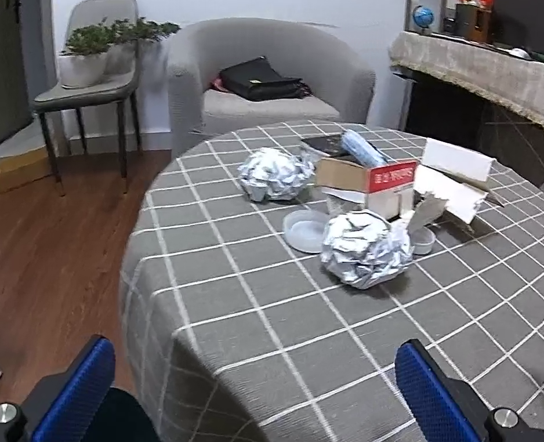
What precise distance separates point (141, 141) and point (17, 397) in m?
1.399

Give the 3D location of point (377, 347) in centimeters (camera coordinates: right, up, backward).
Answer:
(5.7, -6.7, -17.7)

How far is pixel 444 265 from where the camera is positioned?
241mm

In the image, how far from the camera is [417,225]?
249 millimetres

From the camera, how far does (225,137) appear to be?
430mm

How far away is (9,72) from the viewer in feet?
6.495

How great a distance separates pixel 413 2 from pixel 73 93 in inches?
65.26

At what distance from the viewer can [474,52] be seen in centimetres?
105.4

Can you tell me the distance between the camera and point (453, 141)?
162.5cm

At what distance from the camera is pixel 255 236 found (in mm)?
258

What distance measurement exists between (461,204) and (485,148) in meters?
1.662

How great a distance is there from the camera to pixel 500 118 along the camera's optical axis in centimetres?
144.6

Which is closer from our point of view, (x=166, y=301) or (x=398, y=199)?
(x=166, y=301)

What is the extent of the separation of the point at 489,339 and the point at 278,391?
0.443ft

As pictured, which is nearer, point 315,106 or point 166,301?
point 166,301

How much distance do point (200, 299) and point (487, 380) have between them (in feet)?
0.564

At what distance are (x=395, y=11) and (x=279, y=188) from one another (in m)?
1.742

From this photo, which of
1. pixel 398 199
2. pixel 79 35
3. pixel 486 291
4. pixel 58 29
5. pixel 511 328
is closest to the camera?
pixel 511 328

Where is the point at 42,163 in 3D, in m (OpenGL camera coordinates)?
(-1.103, 0.293, -1.454)

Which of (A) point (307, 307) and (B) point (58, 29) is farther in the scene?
(B) point (58, 29)

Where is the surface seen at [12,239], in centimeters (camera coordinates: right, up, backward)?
(-95.8, -5.7, -106.4)

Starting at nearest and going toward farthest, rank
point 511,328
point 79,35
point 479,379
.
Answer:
point 479,379 < point 511,328 < point 79,35

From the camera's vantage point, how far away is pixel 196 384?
0.639 ft
